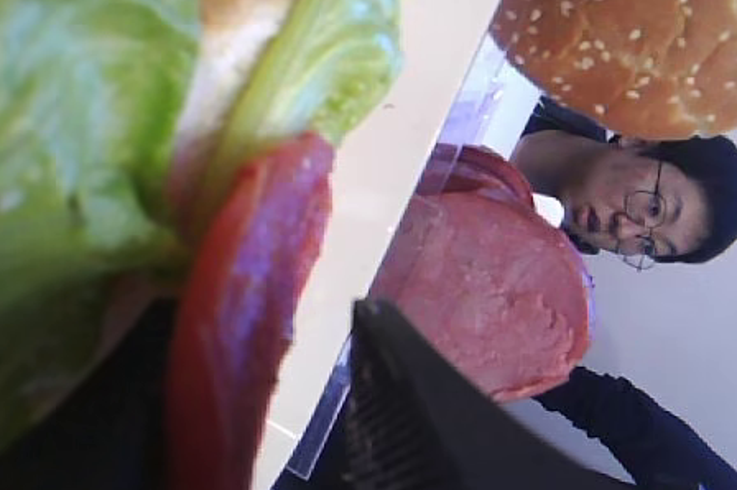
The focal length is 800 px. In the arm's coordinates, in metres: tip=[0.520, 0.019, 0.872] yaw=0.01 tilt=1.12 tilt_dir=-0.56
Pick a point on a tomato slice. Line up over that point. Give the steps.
Tomato slice: at (236, 375)
Where the gripper would land: (112, 272)
Error right in the image ≈ -0.014 m, after correcting for the viewing angle (in raw pixels, the point is right of the landing spot)
Error up in the image ≈ 0.019 m, after correcting for the viewing angle (in raw pixels, the point is below the landing spot)
Image right, in the arm's axes = (cos(yaw), sin(yaw)) = (cos(0.01), sin(0.01)) = (1.000, 0.010)
Image up, in the arm's axes = (-sin(yaw), cos(yaw)) = (-0.010, 1.000)
Move = error right × image right + error up × image up = -0.014 × (1.000, 0.010) + 0.019 × (-0.010, 1.000) = (-0.014, 0.019) m
Target = tip + move = (0.520, 0.019) + (-0.014, 0.019) = (0.506, 0.038) m
Length of the move = √((-0.014)² + 0.019²) = 0.024 m
Lined up before the move (within 0.02 m)? 0.024 ≥ 0.02, so no
